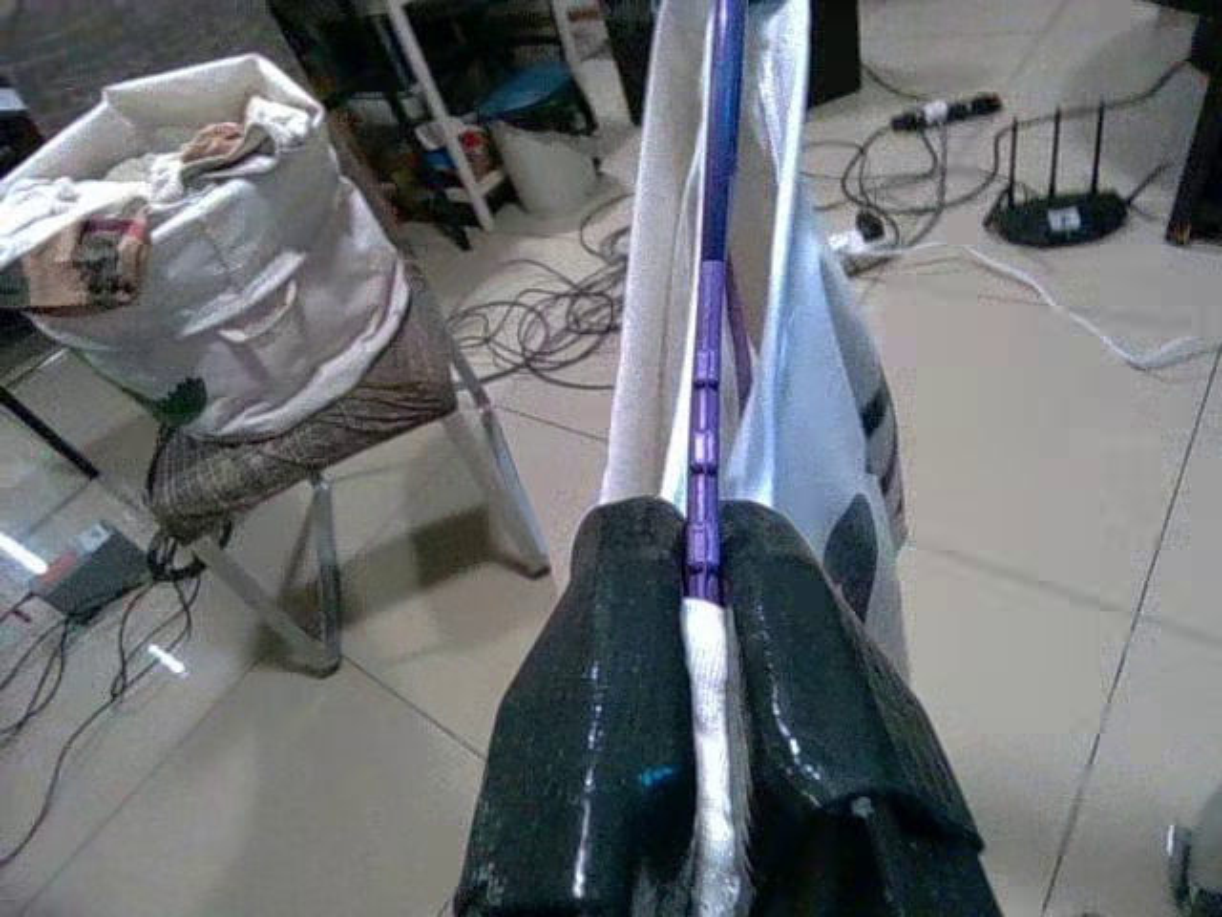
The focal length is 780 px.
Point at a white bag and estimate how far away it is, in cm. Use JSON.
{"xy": [273, 297], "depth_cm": 83.2}
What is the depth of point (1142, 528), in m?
0.973
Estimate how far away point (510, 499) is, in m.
1.061
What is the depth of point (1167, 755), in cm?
81.3
